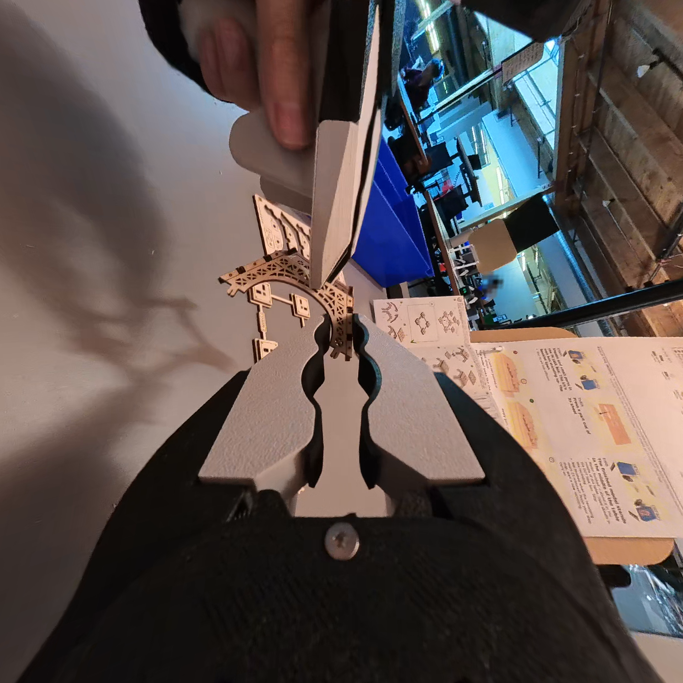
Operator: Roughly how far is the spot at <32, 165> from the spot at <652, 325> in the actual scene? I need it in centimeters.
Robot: approximately 736.2 cm
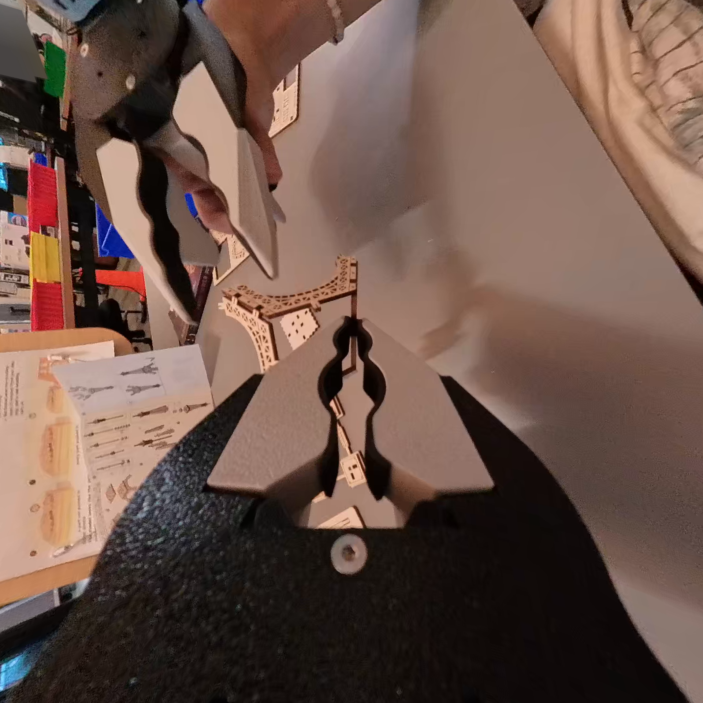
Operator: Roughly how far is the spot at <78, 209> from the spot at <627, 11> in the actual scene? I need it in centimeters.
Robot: approximately 241.1 cm
